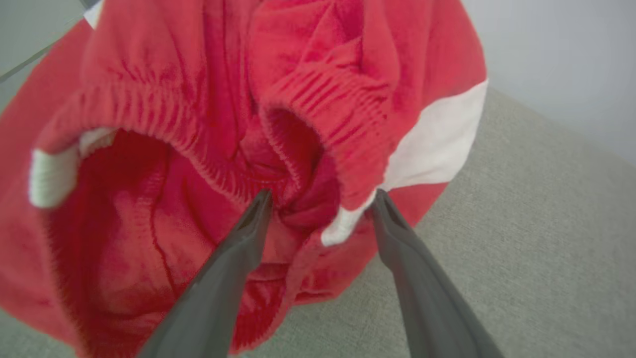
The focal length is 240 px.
What's the depth to the spot at <574, 246>, in inches? Leave out the unit.
6.6
Guess how far the spot at <471, 216> is from the lens. (in inches) Leave out the unit.
6.5
In this photo, does the spot at <359, 287> lie less than 3 in from the point the shot was taken from? Return a boolean.
false
Would you say the spot at <471, 182> lies more than 3 in from where the camera is? Return a boolean.
true
Camera distance of the spot at <392, 300>, in inches? Leave out the unit.
5.3
